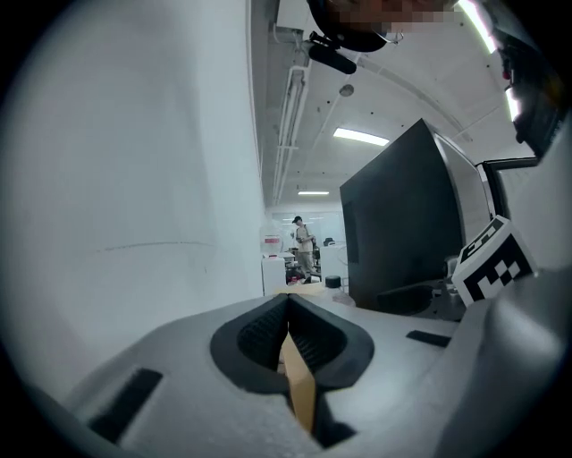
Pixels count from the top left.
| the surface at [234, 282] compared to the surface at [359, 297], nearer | the surface at [359, 297] |
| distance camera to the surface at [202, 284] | 20.8 cm |
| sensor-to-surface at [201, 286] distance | 20.3 cm |
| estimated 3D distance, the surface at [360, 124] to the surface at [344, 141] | 67.6 cm |
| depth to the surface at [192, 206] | 20.2 cm |
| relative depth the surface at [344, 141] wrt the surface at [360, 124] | 64.1 cm |
